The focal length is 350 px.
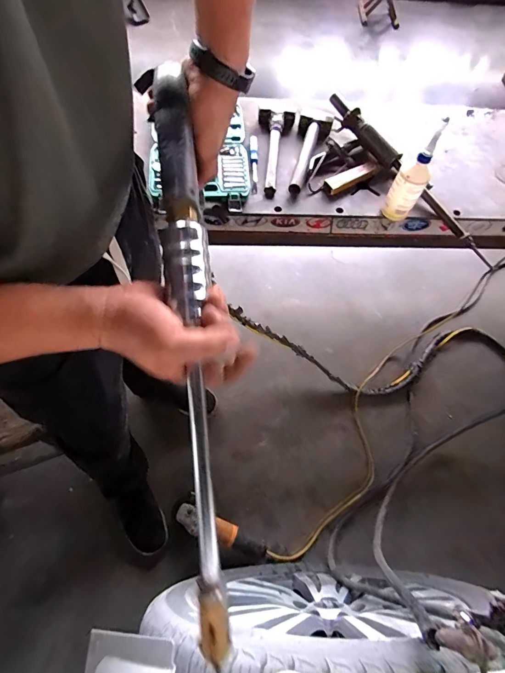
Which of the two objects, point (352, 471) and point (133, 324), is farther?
point (352, 471)

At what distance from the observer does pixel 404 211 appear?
34.11 inches

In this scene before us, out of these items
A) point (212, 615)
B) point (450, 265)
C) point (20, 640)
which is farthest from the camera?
point (450, 265)

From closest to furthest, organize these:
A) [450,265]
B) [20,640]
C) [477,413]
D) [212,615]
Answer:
[212,615] < [20,640] < [477,413] < [450,265]

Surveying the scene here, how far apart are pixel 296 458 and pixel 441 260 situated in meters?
1.038

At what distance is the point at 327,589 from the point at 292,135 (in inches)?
47.03

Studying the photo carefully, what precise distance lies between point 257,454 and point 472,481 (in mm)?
742

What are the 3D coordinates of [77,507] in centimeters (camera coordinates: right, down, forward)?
(-52.4, 51.0, 104.4)

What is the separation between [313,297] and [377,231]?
1.633 ft

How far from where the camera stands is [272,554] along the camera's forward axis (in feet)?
3.310

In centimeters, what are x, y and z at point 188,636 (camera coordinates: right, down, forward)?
(-8.8, 41.7, 48.5)

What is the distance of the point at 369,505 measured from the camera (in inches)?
44.07

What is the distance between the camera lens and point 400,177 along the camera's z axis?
81.6cm

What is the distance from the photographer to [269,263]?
1496 millimetres

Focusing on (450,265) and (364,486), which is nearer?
(364,486)

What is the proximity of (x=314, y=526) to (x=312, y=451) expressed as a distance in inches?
8.88

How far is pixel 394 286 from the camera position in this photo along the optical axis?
152.6 centimetres

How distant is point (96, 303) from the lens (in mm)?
296

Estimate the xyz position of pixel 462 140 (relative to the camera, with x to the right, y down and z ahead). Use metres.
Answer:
(0.673, -0.629, 1.119)

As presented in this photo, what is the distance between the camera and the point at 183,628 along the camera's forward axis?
0.522m

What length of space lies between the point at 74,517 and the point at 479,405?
1.395 meters

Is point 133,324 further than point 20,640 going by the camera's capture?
No

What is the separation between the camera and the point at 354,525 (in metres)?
1.093
